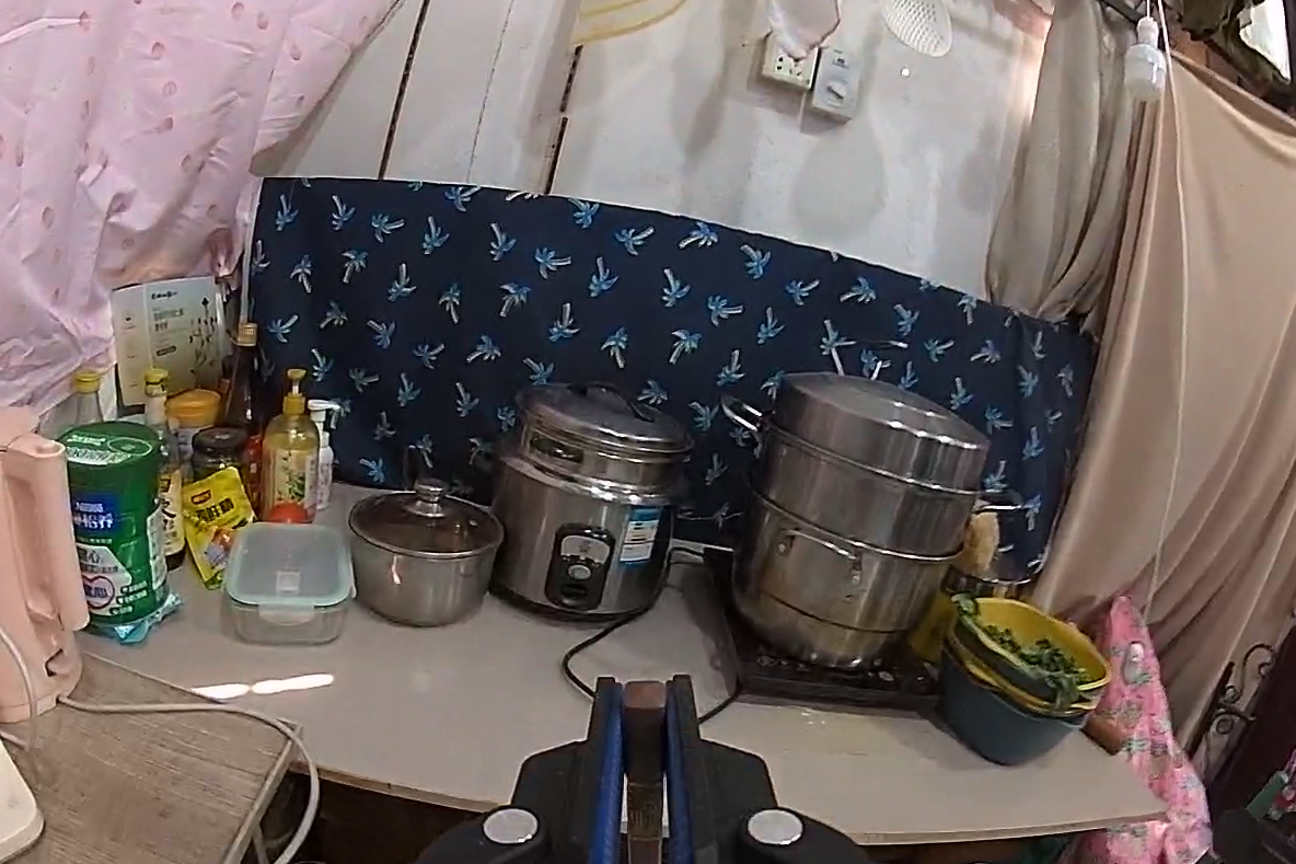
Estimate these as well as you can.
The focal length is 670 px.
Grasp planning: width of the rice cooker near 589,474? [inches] I'd estimate 8.7 in.
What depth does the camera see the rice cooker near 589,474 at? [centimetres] Depth: 77.4 cm.
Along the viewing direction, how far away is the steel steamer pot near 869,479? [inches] About 27.3 in.
